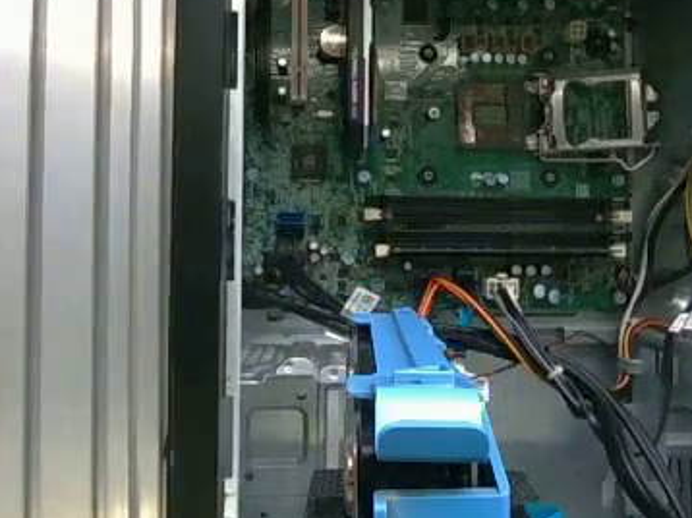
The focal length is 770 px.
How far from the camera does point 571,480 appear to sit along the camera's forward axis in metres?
0.463

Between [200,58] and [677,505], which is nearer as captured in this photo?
[200,58]

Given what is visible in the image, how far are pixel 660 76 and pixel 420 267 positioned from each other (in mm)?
181

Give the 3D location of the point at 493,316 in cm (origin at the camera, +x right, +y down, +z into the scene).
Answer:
(8.4, 3.2, 43.5)

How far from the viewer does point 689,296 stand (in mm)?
467

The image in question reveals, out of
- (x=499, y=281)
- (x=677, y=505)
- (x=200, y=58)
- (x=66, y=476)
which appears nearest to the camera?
(x=200, y=58)

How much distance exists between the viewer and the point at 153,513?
1.538 ft

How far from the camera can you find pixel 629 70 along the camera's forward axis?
443 millimetres

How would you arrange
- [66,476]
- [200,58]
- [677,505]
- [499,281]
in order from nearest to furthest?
[200,58] → [677,505] → [499,281] → [66,476]

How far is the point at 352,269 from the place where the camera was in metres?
0.454

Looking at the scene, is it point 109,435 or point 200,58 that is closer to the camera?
point 200,58

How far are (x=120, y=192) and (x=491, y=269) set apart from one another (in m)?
0.228

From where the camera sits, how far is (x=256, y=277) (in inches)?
17.59

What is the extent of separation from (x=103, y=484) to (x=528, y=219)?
0.299 metres

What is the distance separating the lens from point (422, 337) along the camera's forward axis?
0.178 m

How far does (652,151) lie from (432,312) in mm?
162

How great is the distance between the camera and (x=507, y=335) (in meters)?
0.408

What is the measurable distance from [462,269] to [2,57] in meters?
0.307

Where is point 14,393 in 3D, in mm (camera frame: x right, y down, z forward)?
(-197, 80, 465)

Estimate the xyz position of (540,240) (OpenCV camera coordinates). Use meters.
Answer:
(0.116, -0.011, 0.454)

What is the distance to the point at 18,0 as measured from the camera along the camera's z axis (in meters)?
0.465

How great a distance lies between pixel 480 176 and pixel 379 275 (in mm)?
85

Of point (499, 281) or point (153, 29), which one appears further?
point (153, 29)
